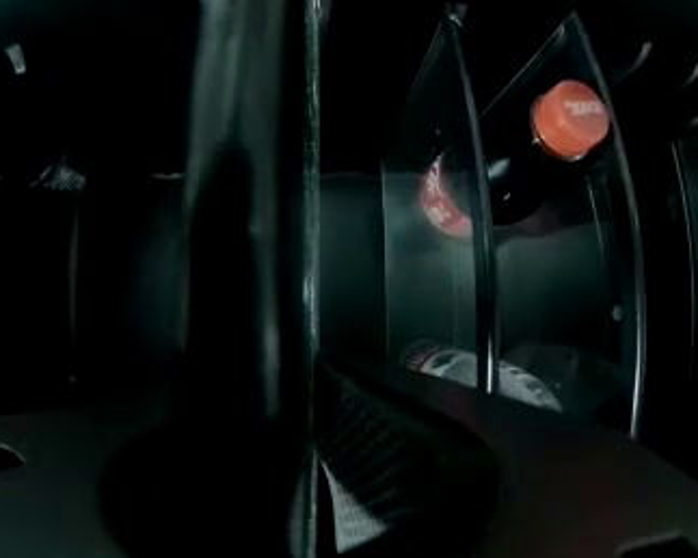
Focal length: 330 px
1. Where in the image can you see a red cap? Write "none" for anything that's not in the picture.
(571, 117)
